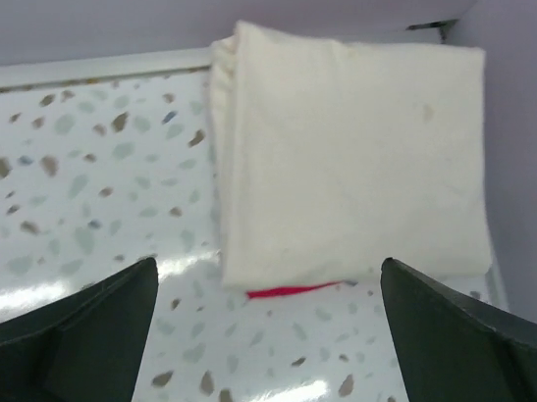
How far is it from the fingertips to the magenta-red t-shirt at (285, 291)?
a: 33.3 centimetres
b: 22.0 centimetres
=> b
Is the fingertip distance to the folded cream t-shirt at (352, 149) shorter than 10 centimetres?
a: Yes
b: No
=> b
